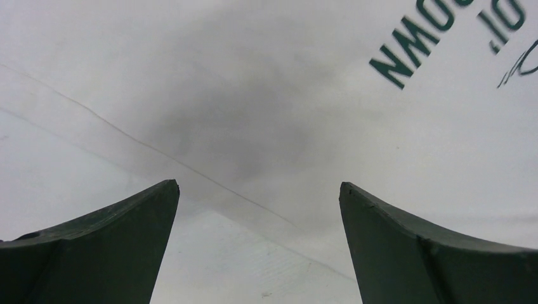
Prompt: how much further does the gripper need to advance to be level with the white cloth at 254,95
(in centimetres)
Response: Approx. 5.6 centimetres

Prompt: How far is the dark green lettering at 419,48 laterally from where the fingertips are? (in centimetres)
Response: 10.0 centimetres right

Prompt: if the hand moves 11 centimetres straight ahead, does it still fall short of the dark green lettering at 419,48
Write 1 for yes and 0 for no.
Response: 0

